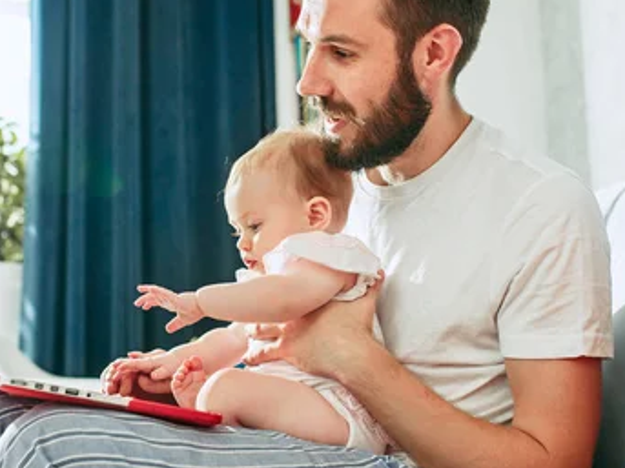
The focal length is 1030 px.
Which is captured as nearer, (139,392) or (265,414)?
(265,414)

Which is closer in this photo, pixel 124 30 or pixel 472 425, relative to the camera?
pixel 472 425

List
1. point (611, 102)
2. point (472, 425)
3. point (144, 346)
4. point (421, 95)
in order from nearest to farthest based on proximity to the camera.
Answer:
point (472, 425) < point (421, 95) < point (611, 102) < point (144, 346)

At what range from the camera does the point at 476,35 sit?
54.6 inches

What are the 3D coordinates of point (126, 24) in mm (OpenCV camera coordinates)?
(-574, -647, 3163)

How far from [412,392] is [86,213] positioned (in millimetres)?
2118

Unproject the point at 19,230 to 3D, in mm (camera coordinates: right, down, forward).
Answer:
(-917, -11, 3193)

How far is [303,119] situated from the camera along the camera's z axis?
122 inches

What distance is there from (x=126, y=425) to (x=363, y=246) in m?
0.39

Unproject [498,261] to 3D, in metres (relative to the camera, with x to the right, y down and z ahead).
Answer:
(0.21, 0.03, 1.17)

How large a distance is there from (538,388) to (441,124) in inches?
15.5

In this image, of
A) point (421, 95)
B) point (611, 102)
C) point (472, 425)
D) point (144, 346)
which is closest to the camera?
point (472, 425)

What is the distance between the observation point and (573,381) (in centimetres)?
110

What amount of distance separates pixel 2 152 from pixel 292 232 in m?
2.10

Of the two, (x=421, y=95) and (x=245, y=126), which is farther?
(x=245, y=126)

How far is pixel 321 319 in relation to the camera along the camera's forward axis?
1.20 metres

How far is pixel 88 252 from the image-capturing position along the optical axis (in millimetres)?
3076

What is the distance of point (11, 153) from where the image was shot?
3.27 meters

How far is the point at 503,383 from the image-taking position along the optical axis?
3.94ft

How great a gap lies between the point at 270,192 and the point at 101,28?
2015mm

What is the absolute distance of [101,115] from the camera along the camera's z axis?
3150 mm

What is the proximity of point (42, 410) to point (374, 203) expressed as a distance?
1.82 ft

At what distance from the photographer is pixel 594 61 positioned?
1996mm
